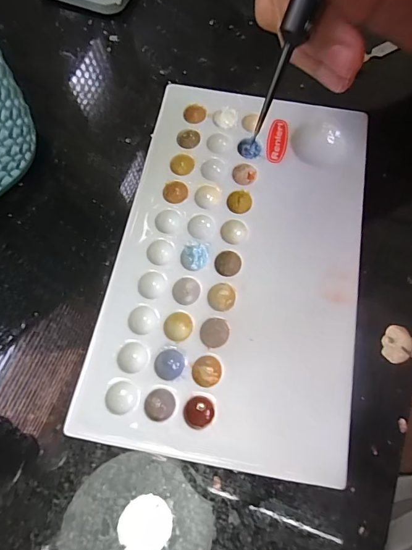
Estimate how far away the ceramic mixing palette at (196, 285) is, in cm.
15.1
